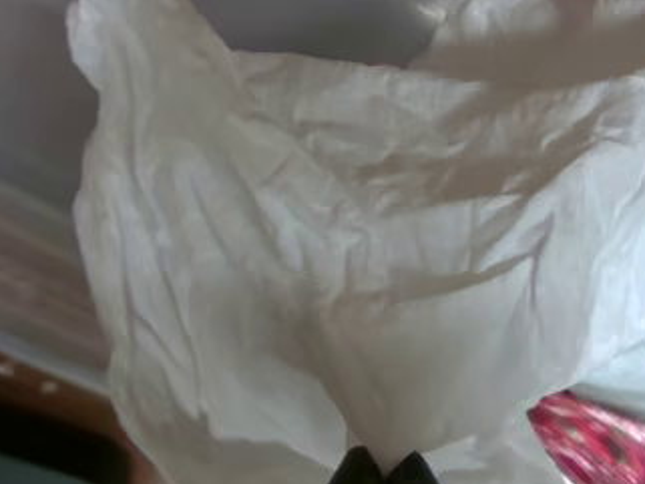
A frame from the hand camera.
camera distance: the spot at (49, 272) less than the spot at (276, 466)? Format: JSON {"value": false}
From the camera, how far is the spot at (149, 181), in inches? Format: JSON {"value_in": 5}
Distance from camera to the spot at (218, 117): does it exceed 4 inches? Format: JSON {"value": true}
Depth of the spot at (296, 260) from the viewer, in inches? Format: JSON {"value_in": 5}
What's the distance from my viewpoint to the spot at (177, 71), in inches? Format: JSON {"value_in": 5}
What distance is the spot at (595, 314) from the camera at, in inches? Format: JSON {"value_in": 5}
